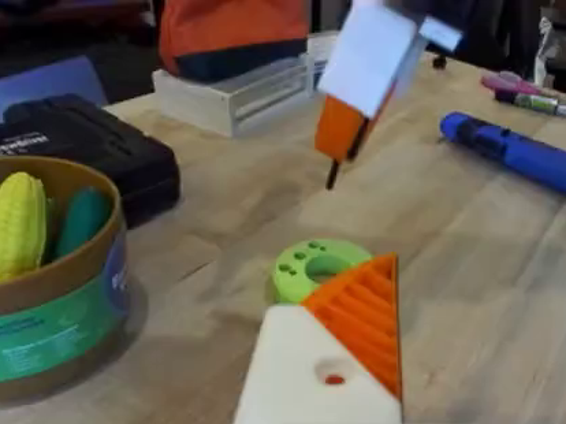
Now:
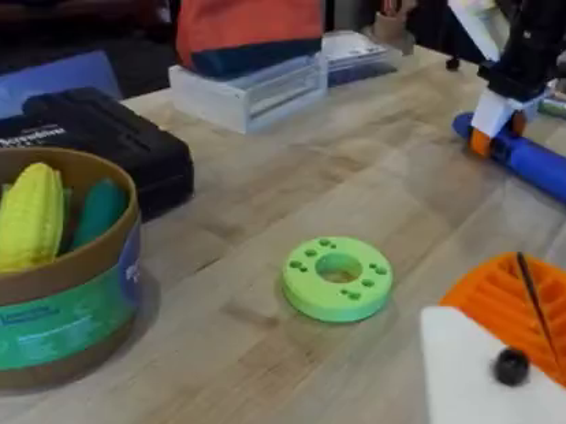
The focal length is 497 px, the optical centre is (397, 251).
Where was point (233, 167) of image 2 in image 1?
[220, 171]
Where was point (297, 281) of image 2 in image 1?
[286, 284]
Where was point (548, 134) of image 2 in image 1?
[537, 130]
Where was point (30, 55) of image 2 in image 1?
[13, 62]
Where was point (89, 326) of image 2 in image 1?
[75, 336]
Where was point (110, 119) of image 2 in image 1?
[93, 126]
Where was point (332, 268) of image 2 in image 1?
[322, 271]
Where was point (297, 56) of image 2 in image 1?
[282, 58]
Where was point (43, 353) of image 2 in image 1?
[28, 365]
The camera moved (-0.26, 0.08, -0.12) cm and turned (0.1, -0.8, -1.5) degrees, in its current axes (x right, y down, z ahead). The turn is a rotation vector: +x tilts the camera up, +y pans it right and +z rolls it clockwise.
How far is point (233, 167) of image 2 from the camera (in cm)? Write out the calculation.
Same point in image 1: (220, 171)
Lens distortion: small
Corrected for the turn = (220, 171) rotated by (-0.1, 0.8, 1.5) degrees = (230, 168)
Disparity in x = 230 - 233 = -3 px, too small to triangulate
Depth by eye ~ 54.0 cm
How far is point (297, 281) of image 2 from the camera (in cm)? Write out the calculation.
Same point in image 1: (286, 284)
Lens distortion: small
Corrected for the turn = (286, 284) rotated by (-0.1, 0.8, 1.5) degrees = (292, 282)
Disparity in x = 292 - 297 = -5 px, too small to triangulate
Depth by eye ~ 38.6 cm
